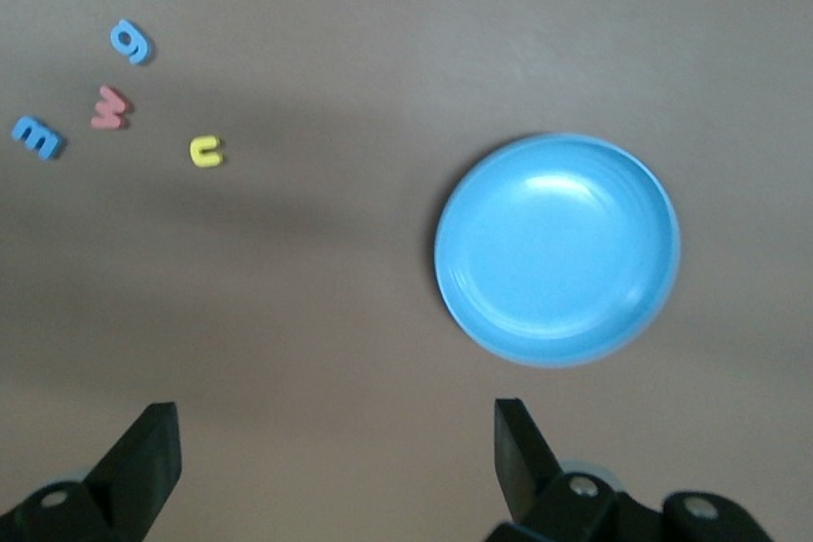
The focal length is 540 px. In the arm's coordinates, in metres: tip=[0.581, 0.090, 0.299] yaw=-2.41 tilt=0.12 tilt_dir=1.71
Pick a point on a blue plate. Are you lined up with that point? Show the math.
Blue plate: pixel (557, 249)
Spot straight below the gripper: (381, 206)
Error right in the picture ≈ 0.150 m
Error up in the picture ≈ -0.037 m
Picture right, in the arm's axes = (cos(yaw), sin(yaw)) = (cos(-2.41), sin(-2.41)) = (-0.744, -0.668)
Picture up, in the arm's axes = (-sin(yaw), cos(yaw)) = (0.668, -0.744)
Move = error right · picture right + error up · picture up = 0.150 · (-0.744, -0.668) + (-0.037) · (0.668, -0.744) = (-0.136, -0.073) m
Target = tip + move = (0.581, 0.090) + (-0.136, -0.073) = (0.445, 0.017) m
Distance to move = √((-0.136)² + (-0.073)²) = 0.154 m
Lined up (within 0.02 m)? 0.154 ≥ 0.02, so no
